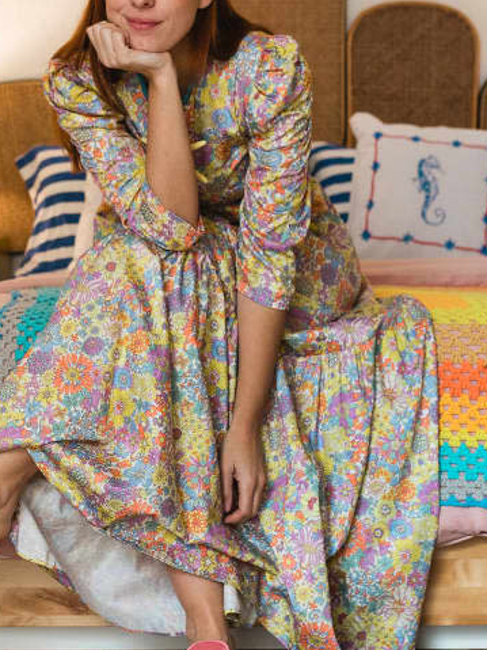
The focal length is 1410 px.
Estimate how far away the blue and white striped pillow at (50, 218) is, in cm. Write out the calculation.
Endpoints: (50, 145), (52, 273)
True size ≈ 33.7 cm
Apparent size = √((52 − 50)² + (273 − 145)²) = 128 px
Depth = focal length × true size ÷ apparent size = 1410 × 33.7 ÷ 128 = 371.2 cm
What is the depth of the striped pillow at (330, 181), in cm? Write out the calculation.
Endpoints: (350, 148), (343, 222)
True size ≈ 19.8 cm
Apparent size = √((350 − 343)² + (222 − 148)²) = 74 px
Depth = focal length × true size ÷ apparent size = 1410 × 19.8 ÷ 74 = 377.3 cm
